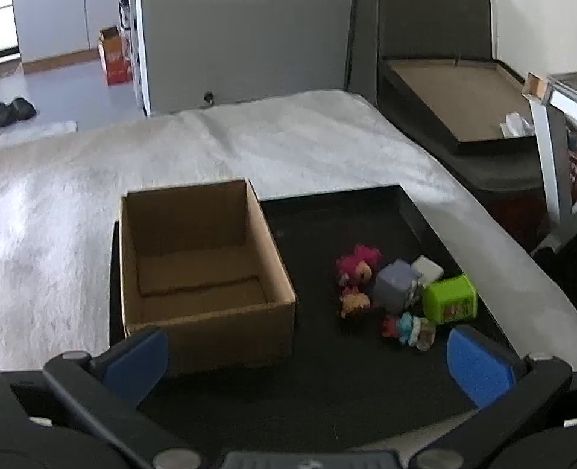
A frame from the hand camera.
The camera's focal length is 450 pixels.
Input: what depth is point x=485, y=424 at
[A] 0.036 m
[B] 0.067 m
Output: B
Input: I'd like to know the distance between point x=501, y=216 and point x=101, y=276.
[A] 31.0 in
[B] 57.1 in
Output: A
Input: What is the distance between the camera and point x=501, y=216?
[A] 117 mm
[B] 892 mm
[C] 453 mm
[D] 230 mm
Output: B
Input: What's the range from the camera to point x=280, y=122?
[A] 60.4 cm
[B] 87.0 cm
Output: B
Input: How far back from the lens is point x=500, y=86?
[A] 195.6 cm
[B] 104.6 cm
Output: B
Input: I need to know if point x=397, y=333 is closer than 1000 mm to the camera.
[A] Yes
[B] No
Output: A
